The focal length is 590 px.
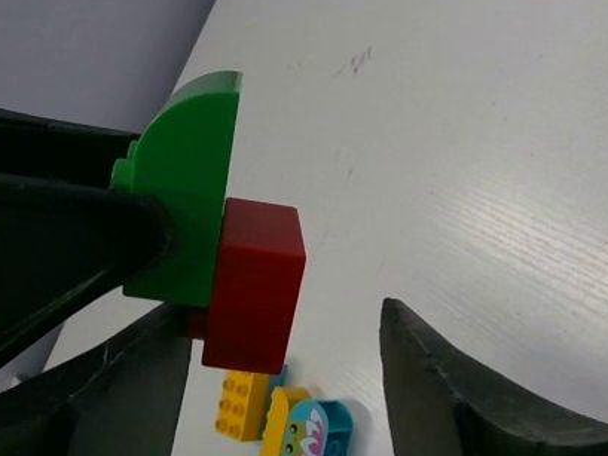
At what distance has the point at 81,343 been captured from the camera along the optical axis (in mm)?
698

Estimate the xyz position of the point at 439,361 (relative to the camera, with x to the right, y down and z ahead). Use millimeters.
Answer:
(23, 23, 100)

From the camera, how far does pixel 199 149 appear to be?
116 millimetres

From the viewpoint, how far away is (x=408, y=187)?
1.486 ft

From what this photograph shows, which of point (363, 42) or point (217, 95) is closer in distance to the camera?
point (217, 95)

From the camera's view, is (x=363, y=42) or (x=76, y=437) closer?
(x=76, y=437)

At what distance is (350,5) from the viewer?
0.537m

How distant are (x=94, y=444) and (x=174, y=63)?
694 millimetres

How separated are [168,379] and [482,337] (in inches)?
11.90

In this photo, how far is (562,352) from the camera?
0.354 m

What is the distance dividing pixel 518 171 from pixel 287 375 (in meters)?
0.243

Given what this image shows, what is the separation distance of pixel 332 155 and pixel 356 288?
0.122 m

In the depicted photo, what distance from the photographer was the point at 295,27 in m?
0.577

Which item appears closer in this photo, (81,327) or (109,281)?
(109,281)

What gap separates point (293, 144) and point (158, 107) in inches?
10.63

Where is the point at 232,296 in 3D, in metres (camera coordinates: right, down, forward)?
(-0.016, 0.015, 0.127)

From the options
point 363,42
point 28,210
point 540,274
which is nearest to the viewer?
point 28,210

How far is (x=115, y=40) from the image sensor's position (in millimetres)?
668

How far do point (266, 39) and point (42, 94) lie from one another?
258 mm

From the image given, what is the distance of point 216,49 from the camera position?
653mm

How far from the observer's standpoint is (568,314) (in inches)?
14.08

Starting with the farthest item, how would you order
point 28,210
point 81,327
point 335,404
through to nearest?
point 81,327 → point 335,404 → point 28,210

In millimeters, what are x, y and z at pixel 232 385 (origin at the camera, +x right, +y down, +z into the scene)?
(-57, 127, 467)
